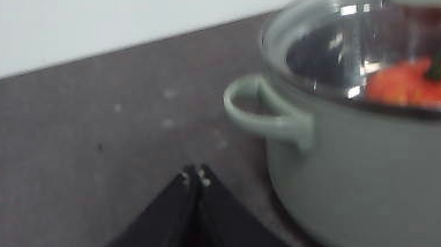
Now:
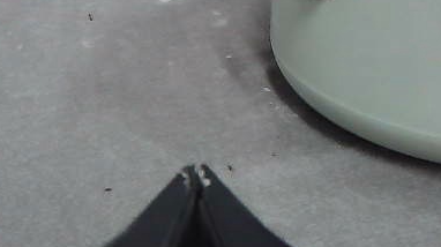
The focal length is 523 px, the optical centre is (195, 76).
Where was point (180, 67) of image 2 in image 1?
hidden
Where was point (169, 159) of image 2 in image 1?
out of view
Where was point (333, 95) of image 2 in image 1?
[330, 233]
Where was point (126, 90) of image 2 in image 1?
hidden
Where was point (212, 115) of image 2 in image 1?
out of view
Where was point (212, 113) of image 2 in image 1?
out of view
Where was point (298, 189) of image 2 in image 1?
out of view
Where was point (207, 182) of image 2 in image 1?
on the gripper
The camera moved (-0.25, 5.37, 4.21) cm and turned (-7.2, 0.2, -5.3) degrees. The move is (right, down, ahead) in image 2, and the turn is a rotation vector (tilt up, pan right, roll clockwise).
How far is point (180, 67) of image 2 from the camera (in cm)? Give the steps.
Match in image 1: hidden, so can't triangulate
Depth: about 41.8 cm
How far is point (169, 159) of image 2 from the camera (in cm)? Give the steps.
Match in image 1: out of view, so can't triangulate
Depth: about 32.5 cm
